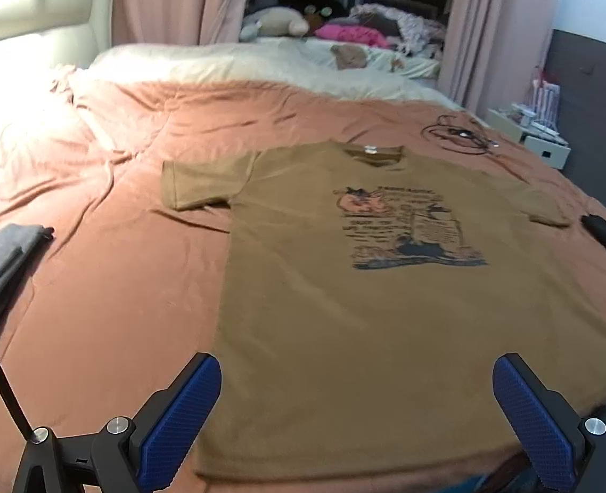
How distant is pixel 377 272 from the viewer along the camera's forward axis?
1.250ft

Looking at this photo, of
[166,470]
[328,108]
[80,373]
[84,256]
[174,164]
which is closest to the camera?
[166,470]

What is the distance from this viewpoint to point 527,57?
4.377 ft

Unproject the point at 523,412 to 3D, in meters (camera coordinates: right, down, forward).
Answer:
(0.063, 0.049, 0.071)

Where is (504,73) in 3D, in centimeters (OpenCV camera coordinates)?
(108.9, -100.5, 141.9)

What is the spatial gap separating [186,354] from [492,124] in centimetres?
186.8

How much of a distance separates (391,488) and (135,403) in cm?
22.0

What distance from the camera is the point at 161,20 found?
1.184 metres

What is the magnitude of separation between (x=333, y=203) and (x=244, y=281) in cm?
21.2

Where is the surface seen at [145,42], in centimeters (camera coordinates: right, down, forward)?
(-80.1, -97.3, 124.1)

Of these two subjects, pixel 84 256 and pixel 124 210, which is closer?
pixel 84 256

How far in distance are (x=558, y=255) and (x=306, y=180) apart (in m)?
0.465

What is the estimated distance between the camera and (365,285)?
0.364 metres

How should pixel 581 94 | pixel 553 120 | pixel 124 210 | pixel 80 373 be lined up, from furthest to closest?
1. pixel 553 120
2. pixel 581 94
3. pixel 124 210
4. pixel 80 373

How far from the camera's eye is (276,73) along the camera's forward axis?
3.284 ft

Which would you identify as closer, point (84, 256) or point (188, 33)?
point (84, 256)

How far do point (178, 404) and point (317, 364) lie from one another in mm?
211

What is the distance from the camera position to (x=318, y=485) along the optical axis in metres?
0.193

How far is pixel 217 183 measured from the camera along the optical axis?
1.808ft

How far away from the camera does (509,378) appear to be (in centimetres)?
8.3

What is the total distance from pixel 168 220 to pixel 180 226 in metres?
0.027

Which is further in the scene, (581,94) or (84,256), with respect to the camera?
(581,94)

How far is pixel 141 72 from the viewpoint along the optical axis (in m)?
0.903
